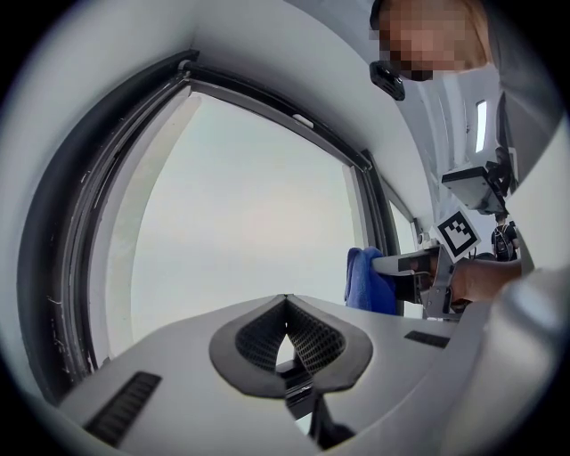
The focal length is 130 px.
**What depth would a depth sensor at the camera report for the spot at x=265, y=283?**
29.0 cm

**How far away does the spot at x=350, y=240 sit from the point where this was shot?**
49.6 cm

**Find how much deeper the spot at x=361, y=138 is than the spot at x=176, y=155 in this image.**
32.2 cm

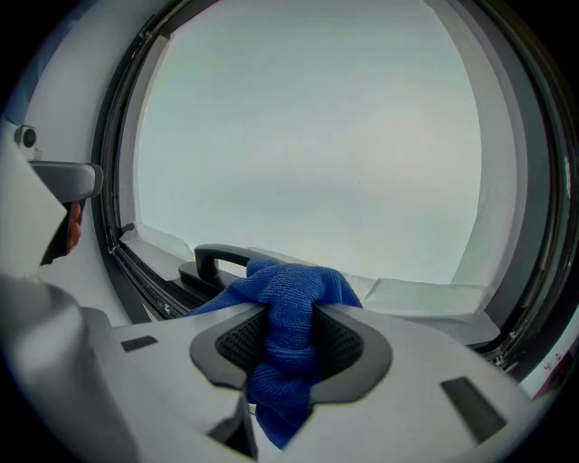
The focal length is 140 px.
**What depth would a depth sensor at the camera report for the spot at x=277, y=345?**
7.8 cm

**How far away does the spot at x=276, y=345 sit from the point where this was shot?**
7.8 cm

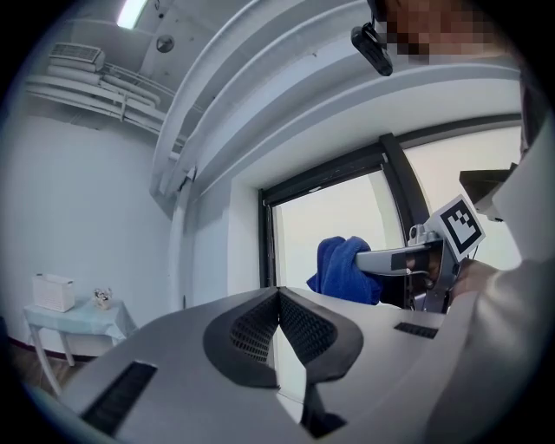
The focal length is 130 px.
**What depth would a depth sensor at the camera report for the spot at x=361, y=315?**
5.5 cm

**How far away does the spot at x=244, y=190 sit from the point where this was shot?**
92.3 cm

